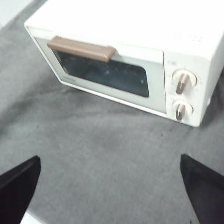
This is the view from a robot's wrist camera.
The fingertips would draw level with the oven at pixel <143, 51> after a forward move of 22.9 cm.
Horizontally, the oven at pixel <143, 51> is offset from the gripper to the right.
